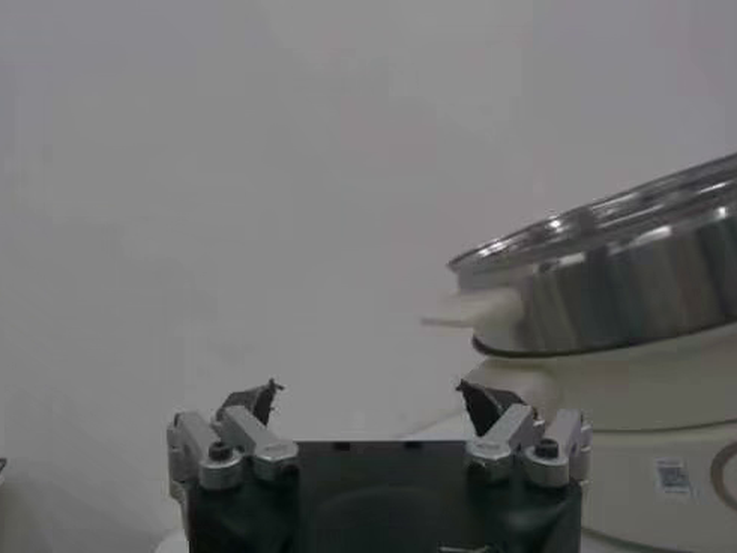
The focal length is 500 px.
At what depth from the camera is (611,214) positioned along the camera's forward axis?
1.712 feet

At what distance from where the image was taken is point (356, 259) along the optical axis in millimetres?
658

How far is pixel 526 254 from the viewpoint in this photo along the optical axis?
0.326m

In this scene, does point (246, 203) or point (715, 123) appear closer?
point (246, 203)

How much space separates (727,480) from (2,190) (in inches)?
29.53

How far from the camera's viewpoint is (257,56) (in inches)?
24.49

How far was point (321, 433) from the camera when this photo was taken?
66.8 centimetres

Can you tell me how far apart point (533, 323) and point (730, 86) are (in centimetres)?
63.0

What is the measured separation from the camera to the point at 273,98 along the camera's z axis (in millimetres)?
629

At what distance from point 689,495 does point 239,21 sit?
65.2 centimetres

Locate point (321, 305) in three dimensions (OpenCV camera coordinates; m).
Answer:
(-0.063, 0.039, 0.656)

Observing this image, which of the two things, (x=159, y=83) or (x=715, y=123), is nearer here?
(x=159, y=83)

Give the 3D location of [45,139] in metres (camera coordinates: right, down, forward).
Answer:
(-0.402, -0.171, 0.590)

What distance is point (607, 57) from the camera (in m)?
0.688

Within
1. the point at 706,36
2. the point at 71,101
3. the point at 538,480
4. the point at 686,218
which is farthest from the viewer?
the point at 706,36

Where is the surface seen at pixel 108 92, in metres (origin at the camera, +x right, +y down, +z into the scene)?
(-0.325, -0.230, 0.598)

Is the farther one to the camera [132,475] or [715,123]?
[715,123]

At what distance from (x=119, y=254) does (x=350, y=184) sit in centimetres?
31.1

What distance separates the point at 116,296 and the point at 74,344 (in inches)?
3.26

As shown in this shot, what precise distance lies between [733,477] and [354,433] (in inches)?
18.54

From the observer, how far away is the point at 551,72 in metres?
0.678

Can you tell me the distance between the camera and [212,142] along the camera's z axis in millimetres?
621

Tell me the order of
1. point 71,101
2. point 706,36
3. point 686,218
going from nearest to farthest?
point 686,218
point 71,101
point 706,36
